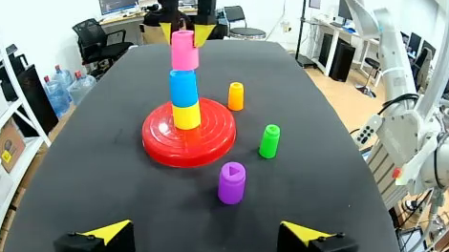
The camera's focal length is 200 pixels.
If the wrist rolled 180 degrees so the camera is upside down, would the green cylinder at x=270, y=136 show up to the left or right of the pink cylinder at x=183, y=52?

Left

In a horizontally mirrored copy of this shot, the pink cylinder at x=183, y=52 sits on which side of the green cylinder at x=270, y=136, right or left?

Right

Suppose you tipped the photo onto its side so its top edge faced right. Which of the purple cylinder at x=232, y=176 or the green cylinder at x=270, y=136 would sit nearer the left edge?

The purple cylinder

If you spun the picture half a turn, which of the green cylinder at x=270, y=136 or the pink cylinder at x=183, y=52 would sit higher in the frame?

The green cylinder

